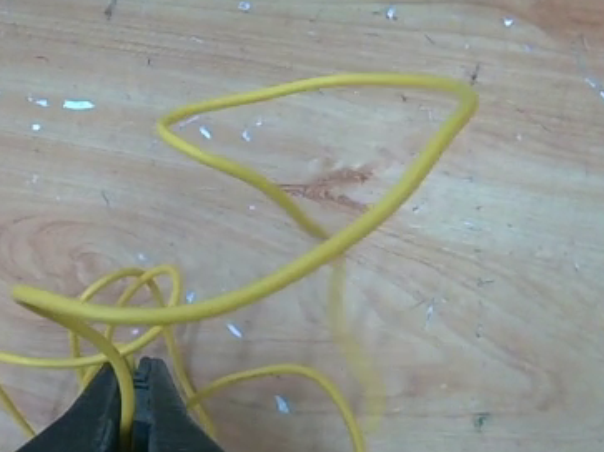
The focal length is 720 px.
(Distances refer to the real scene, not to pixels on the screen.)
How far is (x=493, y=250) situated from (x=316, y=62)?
0.067 m

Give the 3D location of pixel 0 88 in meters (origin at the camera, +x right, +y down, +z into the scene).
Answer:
(-0.088, -0.040, 0.200)

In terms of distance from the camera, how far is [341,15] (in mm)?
204

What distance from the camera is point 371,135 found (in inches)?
7.54

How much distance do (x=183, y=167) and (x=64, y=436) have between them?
106 millimetres

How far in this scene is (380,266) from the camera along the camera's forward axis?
0.587 feet

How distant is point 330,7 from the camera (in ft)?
0.674

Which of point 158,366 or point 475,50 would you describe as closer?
point 158,366

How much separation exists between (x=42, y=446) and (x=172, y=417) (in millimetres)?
21

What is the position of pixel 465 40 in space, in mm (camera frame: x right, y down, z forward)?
(40, -47, 200)

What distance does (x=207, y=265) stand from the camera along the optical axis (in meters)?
0.180

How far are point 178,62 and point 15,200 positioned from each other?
59mm

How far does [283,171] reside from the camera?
18.8 centimetres

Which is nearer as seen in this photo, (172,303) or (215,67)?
(172,303)

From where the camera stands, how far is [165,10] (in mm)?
207

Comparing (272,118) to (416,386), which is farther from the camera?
(272,118)

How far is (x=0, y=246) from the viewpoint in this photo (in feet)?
0.599

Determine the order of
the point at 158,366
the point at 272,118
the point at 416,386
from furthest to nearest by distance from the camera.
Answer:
the point at 272,118 → the point at 416,386 → the point at 158,366

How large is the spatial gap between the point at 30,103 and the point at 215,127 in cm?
5.5

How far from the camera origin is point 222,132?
0.633 ft

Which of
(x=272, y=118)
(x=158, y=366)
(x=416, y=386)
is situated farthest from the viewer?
(x=272, y=118)

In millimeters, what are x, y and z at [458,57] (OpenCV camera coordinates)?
(39, -43, 199)

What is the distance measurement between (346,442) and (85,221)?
0.285 feet
